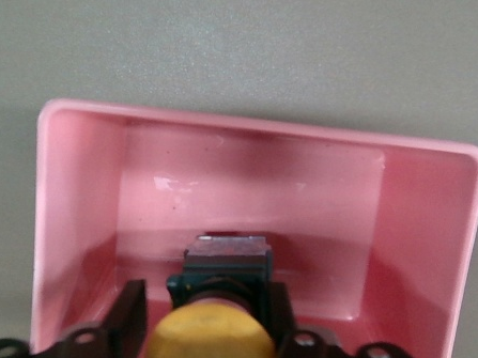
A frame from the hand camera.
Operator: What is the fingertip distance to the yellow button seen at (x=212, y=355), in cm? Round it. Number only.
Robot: 5
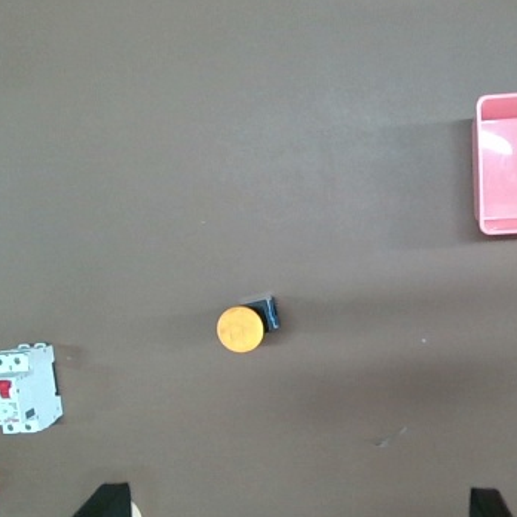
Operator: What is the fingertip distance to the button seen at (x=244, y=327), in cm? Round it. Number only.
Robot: 32
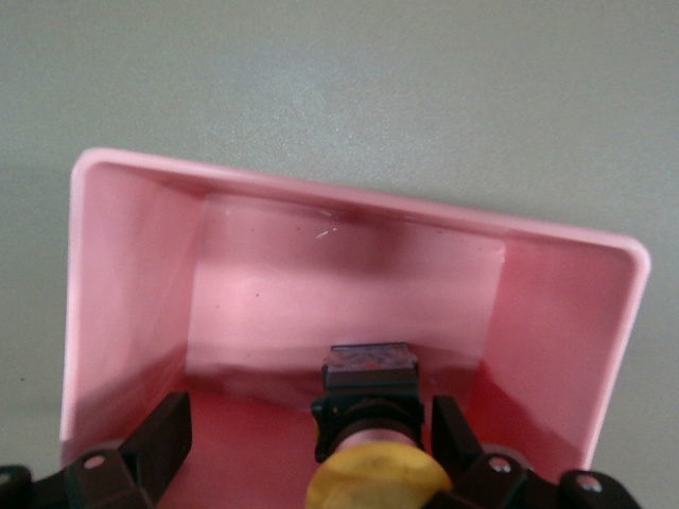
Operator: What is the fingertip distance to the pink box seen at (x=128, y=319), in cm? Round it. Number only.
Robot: 8
